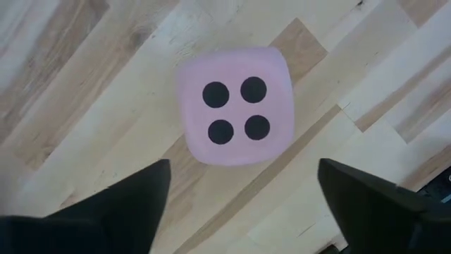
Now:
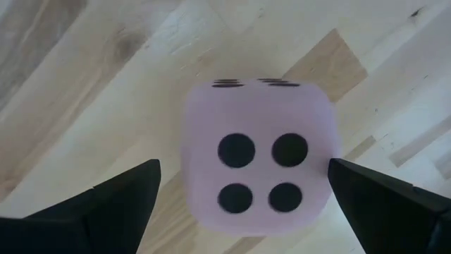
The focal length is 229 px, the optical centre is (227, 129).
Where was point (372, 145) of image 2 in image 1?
[338, 113]
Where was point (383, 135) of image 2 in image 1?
[347, 104]
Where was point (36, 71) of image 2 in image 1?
[71, 59]
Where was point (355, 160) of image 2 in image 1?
[323, 128]
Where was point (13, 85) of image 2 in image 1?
[54, 70]
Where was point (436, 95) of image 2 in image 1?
[387, 68]
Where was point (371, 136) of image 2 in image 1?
[336, 105]
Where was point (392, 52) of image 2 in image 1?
[346, 34]
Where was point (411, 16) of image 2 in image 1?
[358, 5]
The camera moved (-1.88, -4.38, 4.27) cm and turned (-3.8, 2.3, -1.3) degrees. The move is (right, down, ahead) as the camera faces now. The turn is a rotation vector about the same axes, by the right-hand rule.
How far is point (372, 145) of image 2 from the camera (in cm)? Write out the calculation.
Match in image 1: (338, 113)
Lens distortion: small
With the camera's turn undone = (338, 113) rotated by (3.8, -2.3, 1.3) degrees = (328, 100)
Parallax in y = 100 - 145 = -45 px
Pixels from centre = 100 - 129 = -29 px
Depth = (focal length · move down - pixels from centre · move ahead) / parallax = (229 · (-4.38) - (-29) · 4.27) / (-45) = (-1003.02 - (-123.83)) / (-45) = -879.19 / (-45) = 19.5 cm
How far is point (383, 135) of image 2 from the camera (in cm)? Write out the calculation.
Match in image 1: (347, 104)
Lens distortion: small
With the camera's turn undone = (347, 104) rotated by (3.8, -2.3, 1.3) degrees = (337, 92)
Parallax in x = 337 - 383 = -46 px
Pixels from centre = 337 - 227 = 110 px
Depth = (focal length · move right - pixels from centre · move ahead) / parallax = (229 · (-1.88) - 110 · 4.27) / (-46) = (-430.52 - 469.7) / (-46) = -900.22 / (-46) = 19.6 cm
